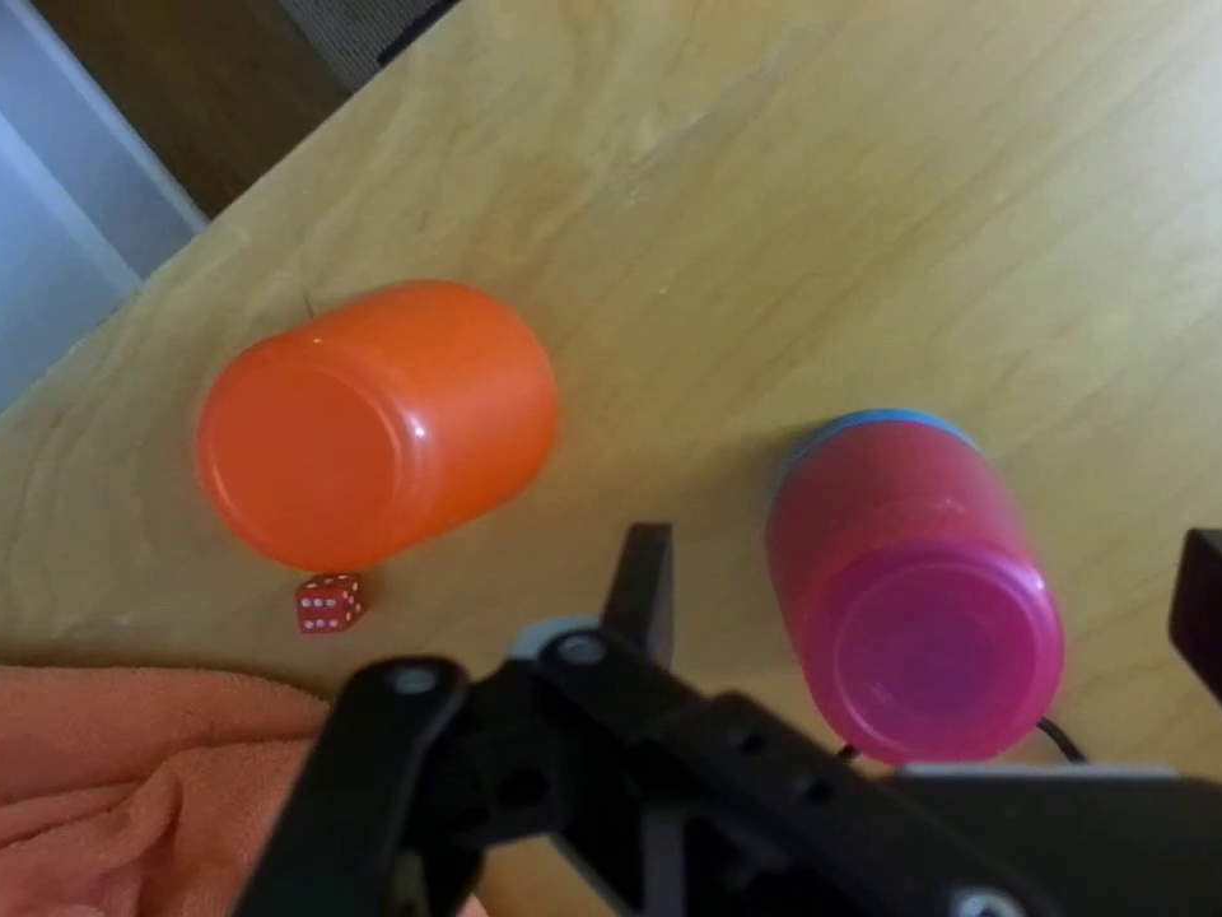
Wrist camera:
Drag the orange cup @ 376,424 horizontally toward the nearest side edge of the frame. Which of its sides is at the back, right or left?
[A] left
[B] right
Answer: B
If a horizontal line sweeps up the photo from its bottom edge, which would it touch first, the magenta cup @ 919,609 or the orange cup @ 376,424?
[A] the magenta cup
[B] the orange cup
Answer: A
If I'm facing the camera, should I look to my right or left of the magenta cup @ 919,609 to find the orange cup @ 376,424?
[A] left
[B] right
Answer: B
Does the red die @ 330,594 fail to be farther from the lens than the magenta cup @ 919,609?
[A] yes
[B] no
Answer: B
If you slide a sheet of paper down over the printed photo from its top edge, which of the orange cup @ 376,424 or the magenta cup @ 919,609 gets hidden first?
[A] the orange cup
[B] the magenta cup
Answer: A
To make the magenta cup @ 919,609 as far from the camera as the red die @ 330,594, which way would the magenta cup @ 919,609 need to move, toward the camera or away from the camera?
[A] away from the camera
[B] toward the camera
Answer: A
